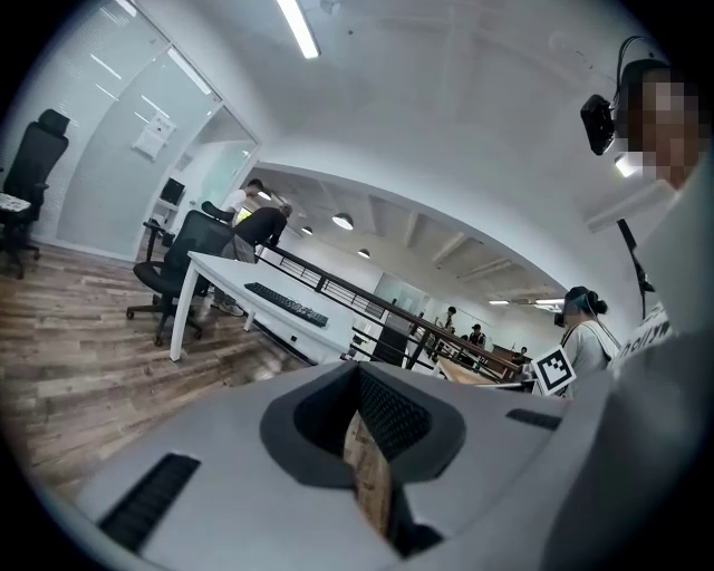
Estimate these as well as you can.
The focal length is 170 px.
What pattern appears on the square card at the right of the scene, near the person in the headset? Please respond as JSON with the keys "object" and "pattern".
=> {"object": "square card", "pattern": "black and white blocky marker"}
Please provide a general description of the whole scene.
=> The photo shows a bright indoor workspace seen through a wide-angle lens, with a keyboard on a table, office chairs and glass partitions. Several people are present, some of them wearing head-mounted devices, and a dark railing runs beyond the table. The grey body of a gripper or similar device fills the foreground.
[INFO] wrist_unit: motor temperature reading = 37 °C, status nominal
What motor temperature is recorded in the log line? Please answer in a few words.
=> 37 °C
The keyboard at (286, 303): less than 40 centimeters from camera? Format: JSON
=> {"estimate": false}
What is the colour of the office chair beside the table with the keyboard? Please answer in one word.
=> Black
